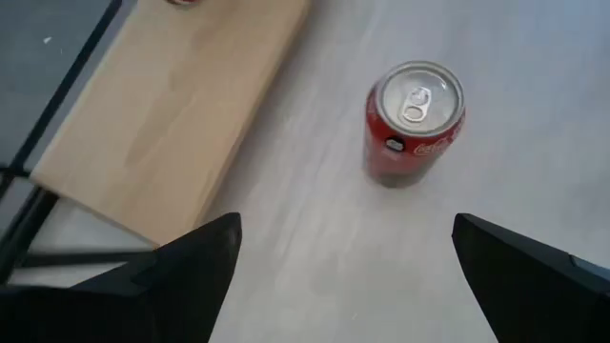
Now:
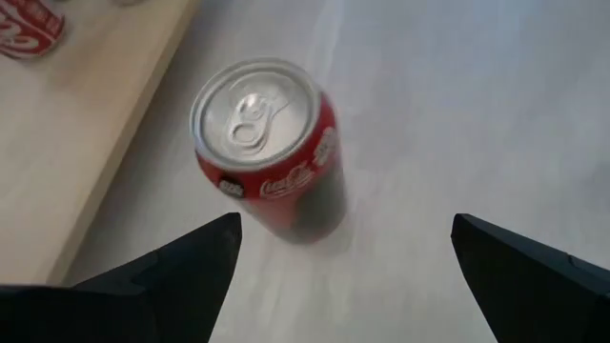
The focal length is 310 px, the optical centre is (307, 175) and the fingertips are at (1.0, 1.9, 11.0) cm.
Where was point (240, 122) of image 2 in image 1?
[411, 104]
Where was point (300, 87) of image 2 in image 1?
[453, 93]
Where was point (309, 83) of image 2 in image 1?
[458, 92]
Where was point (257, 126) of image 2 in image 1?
[423, 110]
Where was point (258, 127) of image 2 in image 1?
[423, 111]
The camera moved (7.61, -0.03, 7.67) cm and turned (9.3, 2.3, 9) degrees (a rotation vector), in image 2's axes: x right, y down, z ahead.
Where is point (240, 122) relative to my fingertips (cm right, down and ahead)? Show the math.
In image 1: (411, 104)
Lens distortion: small
With the camera's turn undone = (411, 104) rotated by (-9.3, -2.3, -9) degrees = (387, 142)
Parallax in x = 387 - 240 = 147 px
Pixels from centre = 387 - 307 = 80 px
Depth = (focal length * move right - pixels from centre * move ahead) / parallax = (310 * 7.61 - 80 * 7.67) / 147 = (2359.1 - 613.6) / 147 = 1745.5 / 147 = 11.9 cm
Right of the camera = (x - centre x) * depth / focal length = (240 - 307) * 11.9 / 310 = -2.6 cm
Down from the camera = (y - centre y) * depth / focal length = (122 - 175) * 11.9 / 310 = -2.0 cm
From the fingertips = (right, down, depth) - fingertips = (-2.6, -2.0, 11.9) - (1.0, 1.9, 11.0) = (-3.6, -3.9, 0.9) cm
Is that point where the fingertips would close? no
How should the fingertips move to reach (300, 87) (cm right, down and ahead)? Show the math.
In image 1: (453, 93)
Lens distortion: small
With the camera's turn undone = (453, 93) rotated by (-9.3, -2.3, -9) degrees = (424, 126)
Parallax in x = 424 - 300 = 124 px
Pixels from centre = 424 - 307 = 117 px
Depth = (focal length * move right - pixels from centre * move ahead) / parallax = (310 * 7.61 - 117 * 7.67) / 124 = (2359.1 - 897.39) / 124 = 1461.71 / 124 = 11.8 cm
Right of the camera = (x - centre x) * depth / focal length = (300 - 307) * 11.8 / 310 = -0.3 cm
Down from the camera = (y - centre y) * depth / focal length = (87 - 175) * 11.8 / 310 = -3.3 cm
From the fingertips = (right, down, depth) - fingertips = (-0.3, -3.3, 11.8) - (1.0, 1.9, 11.0) = (-1.3, -5.2, 0.8) cm
Is that point where the fingertips would close? no
